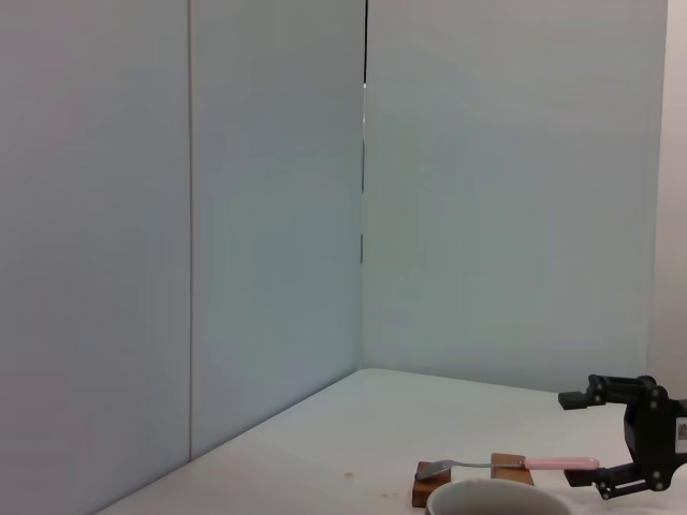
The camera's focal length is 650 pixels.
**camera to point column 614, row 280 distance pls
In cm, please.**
86.1 centimeters

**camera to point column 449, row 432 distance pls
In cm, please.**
72.0 centimeters

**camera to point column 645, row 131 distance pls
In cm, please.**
84.0 centimeters

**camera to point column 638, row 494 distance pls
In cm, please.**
57.2 centimeters

